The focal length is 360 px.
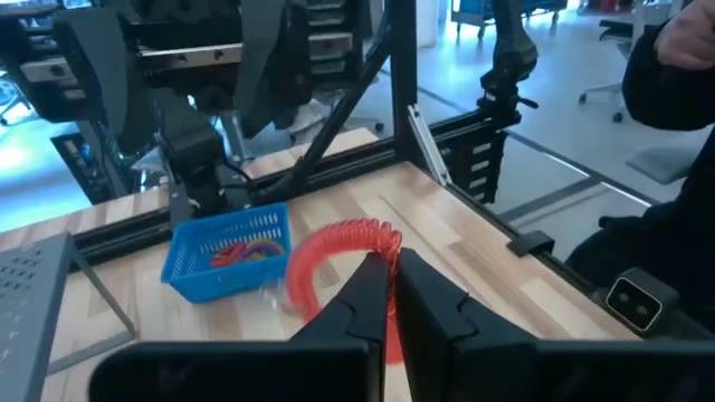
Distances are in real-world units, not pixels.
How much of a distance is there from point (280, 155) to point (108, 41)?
1.957ft

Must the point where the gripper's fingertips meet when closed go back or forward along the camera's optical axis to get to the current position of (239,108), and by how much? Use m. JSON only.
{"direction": "forward", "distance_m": 0.035}

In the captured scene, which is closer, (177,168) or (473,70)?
(177,168)

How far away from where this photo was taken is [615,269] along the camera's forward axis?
26.08 inches

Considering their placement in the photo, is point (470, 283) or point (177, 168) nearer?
point (470, 283)

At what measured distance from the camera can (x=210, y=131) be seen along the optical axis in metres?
0.511

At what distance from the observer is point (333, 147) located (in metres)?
0.747

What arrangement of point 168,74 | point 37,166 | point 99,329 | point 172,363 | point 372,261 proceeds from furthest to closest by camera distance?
point 37,166
point 99,329
point 168,74
point 372,261
point 172,363

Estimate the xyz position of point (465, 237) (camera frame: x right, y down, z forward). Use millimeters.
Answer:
(148, 46, 506)

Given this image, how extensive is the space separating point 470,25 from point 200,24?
14.842ft

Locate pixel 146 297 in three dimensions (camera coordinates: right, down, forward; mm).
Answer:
(-280, 123, 472)

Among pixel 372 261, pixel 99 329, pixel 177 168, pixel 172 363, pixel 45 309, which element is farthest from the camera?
pixel 177 168

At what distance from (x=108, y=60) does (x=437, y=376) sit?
18.3 cm

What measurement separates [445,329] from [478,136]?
0.731m

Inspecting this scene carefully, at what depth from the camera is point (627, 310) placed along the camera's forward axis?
14.28 inches

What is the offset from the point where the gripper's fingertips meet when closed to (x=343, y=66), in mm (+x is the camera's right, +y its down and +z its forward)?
(-20, -104, 113)

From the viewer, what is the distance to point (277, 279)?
46.1 centimetres

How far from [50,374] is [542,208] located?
1990 millimetres

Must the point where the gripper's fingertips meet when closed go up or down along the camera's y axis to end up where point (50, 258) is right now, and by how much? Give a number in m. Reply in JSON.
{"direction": "down", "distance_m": 0.028}

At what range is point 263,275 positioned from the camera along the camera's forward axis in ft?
1.474

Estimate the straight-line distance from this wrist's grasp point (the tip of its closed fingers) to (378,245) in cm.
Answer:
0.8

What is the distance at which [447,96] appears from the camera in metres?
3.097

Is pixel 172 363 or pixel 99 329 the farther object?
pixel 99 329

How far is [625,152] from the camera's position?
224.5cm

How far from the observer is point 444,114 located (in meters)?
2.815

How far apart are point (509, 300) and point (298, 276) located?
35.4 cm

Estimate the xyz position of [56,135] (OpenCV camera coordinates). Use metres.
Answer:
(-1.675, -0.380, 1.976)
